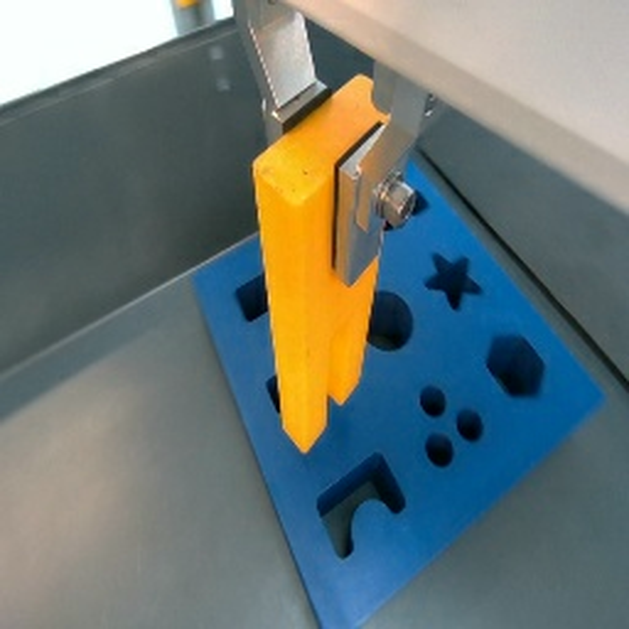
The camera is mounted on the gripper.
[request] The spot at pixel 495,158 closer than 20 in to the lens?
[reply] Yes
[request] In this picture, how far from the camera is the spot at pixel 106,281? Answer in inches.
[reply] 13.8 in
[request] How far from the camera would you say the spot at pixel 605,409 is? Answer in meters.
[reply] 0.316 m
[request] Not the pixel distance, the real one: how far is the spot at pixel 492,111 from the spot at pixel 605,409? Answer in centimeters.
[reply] 33.9 cm
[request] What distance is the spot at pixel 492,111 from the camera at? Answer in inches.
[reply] 2.7 in
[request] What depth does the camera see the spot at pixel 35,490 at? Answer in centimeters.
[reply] 29.5 cm
